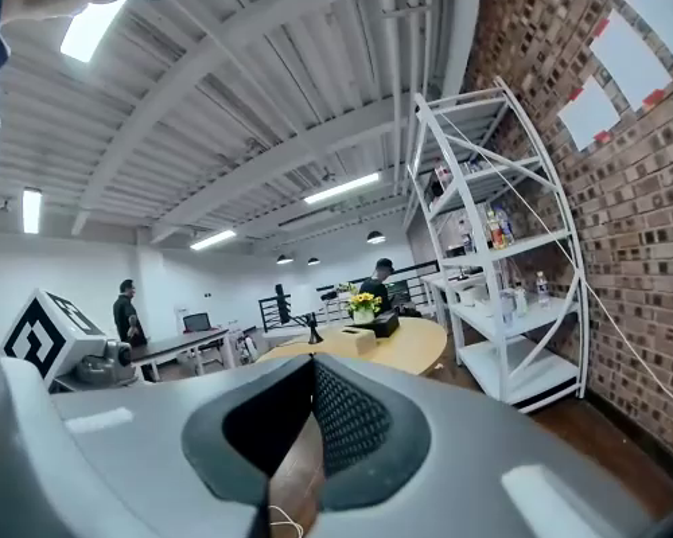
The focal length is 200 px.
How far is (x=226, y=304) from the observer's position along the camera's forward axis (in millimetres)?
4657

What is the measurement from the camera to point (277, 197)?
370.9 cm

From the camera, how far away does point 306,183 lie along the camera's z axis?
3.458 meters

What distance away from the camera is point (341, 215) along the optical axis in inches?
175.65

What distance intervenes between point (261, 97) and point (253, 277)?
3977 mm

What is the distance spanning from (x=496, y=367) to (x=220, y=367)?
3.518 metres

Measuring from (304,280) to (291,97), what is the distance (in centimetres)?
367.5

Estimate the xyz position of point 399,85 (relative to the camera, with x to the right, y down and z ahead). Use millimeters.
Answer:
(556, -1517, 1305)

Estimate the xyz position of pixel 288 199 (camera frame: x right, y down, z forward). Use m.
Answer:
(-0.980, -1.435, 3.988)

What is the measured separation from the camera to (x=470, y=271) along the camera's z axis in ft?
6.641

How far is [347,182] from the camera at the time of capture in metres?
2.750

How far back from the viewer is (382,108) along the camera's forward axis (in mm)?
1865

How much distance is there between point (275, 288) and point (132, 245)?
3255 mm

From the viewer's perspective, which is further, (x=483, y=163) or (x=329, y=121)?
(x=329, y=121)

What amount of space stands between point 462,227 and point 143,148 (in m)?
3.168

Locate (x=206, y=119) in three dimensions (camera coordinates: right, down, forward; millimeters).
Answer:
(-1311, -1533, 1531)

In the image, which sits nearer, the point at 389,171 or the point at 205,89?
the point at 205,89

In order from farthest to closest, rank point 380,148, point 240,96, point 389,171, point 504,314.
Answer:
point 389,171
point 380,148
point 240,96
point 504,314

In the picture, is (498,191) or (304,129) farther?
(304,129)

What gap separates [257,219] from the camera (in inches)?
175.15

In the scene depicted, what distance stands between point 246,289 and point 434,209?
4506 millimetres

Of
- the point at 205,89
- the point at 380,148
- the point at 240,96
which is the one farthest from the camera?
the point at 380,148

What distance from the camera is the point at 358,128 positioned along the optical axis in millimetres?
1963
